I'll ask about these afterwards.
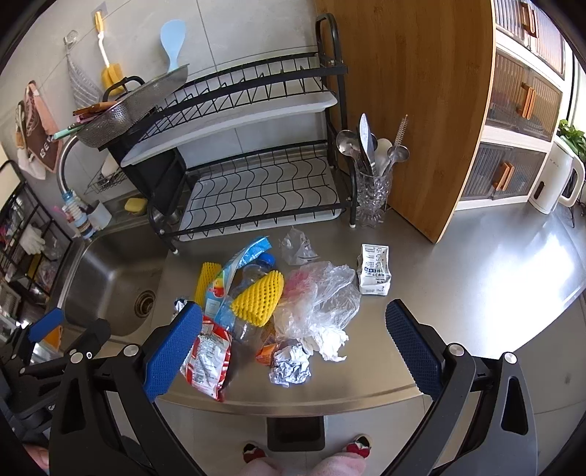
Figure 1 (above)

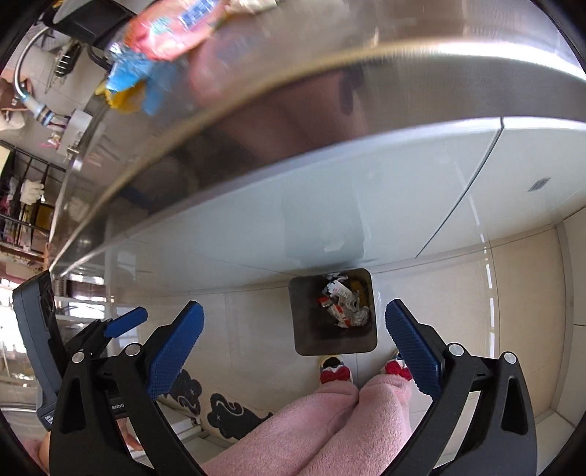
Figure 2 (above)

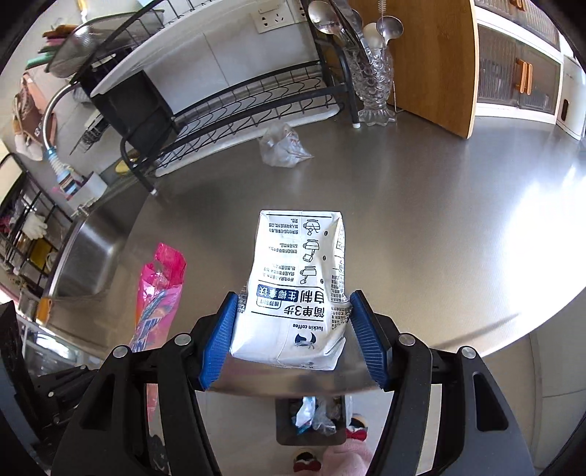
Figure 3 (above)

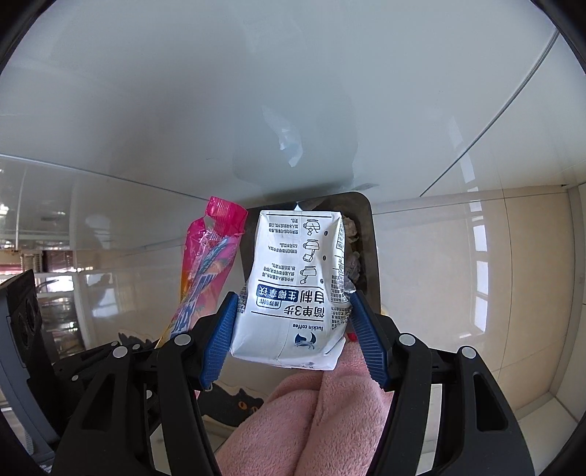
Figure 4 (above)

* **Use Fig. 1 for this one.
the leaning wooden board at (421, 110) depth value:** 10.1 inches.
